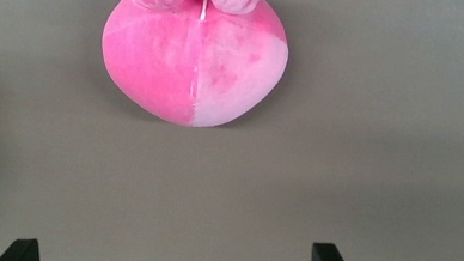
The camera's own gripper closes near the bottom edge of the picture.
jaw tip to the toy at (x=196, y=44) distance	0.27 m
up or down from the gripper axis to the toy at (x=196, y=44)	up
